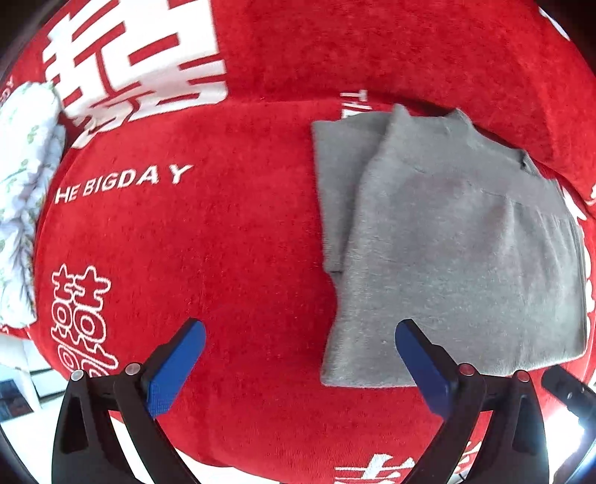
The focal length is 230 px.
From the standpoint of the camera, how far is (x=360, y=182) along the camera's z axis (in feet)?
0.58

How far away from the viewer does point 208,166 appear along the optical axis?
23.8 cm

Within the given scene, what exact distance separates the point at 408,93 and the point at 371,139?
0.10m

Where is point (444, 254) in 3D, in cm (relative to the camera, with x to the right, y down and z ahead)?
(11.9, 0.1, 16.2)

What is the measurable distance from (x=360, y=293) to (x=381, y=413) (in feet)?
0.39

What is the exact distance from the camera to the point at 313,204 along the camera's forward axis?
0.686ft

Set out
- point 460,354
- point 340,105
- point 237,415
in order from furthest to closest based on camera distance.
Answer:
point 340,105 > point 237,415 > point 460,354

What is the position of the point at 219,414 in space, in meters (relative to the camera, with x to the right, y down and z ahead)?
(-0.085, 0.169, 0.189)

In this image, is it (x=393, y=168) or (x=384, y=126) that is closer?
(x=393, y=168)

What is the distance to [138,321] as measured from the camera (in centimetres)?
19.5

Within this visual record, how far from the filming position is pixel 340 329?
15.3 cm

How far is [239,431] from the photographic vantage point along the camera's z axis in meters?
0.18

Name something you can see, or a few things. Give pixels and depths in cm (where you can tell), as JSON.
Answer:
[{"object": "folded grey knit sweater", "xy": [447, 238], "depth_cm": 16.5}, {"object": "red cushion", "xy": [224, 242], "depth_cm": 22.3}, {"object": "white floral cloth", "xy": [26, 193]}, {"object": "red backrest", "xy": [371, 48]}]

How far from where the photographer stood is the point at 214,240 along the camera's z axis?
0.22 meters

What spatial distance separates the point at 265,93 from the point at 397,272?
28.6 centimetres

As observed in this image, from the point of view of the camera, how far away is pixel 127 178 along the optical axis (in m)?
0.22

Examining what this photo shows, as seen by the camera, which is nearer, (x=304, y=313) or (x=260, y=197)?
(x=304, y=313)

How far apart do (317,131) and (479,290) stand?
0.22 m
